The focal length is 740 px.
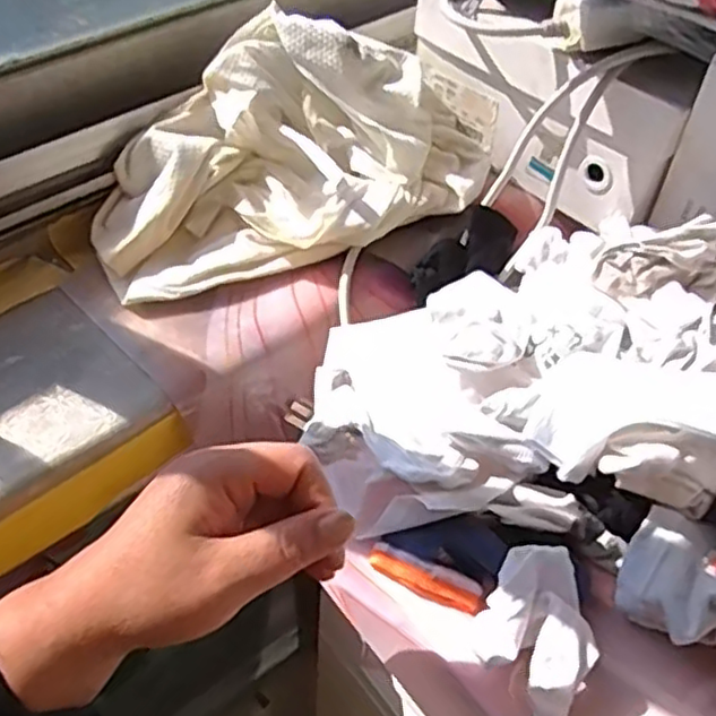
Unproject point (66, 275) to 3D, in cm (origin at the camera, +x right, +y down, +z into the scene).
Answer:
(-22.4, -6.3, 56.0)

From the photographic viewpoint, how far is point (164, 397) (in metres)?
0.487

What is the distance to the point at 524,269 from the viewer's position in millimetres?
585

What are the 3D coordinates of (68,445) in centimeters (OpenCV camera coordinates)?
(-18.5, 5.6, 46.0)

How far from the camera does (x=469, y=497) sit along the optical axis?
0.428 m

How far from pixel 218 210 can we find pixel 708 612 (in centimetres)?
43.1

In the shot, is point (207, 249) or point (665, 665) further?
point (207, 249)

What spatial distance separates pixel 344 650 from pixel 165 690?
721 millimetres

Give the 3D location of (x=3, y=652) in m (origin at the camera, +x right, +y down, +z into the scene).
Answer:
(-0.142, 0.118, 0.283)

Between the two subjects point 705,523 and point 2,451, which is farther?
point 2,451

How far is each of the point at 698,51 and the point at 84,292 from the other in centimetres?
45.1

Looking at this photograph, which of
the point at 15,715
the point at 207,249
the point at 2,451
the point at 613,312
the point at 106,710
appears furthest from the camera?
the point at 106,710

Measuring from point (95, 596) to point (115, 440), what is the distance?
0.201 metres

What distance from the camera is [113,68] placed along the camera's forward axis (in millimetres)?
571

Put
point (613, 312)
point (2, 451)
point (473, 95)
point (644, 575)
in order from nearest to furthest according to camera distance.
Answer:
point (644, 575), point (2, 451), point (613, 312), point (473, 95)

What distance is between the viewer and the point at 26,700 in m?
0.281

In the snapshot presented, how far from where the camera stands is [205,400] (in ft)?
1.667

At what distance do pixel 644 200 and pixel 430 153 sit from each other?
0.171 metres

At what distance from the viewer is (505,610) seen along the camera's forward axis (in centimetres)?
39.2

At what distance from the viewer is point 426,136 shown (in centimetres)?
62.3

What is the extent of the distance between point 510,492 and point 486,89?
360mm

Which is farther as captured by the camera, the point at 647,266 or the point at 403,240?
the point at 403,240

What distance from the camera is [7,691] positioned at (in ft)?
0.916
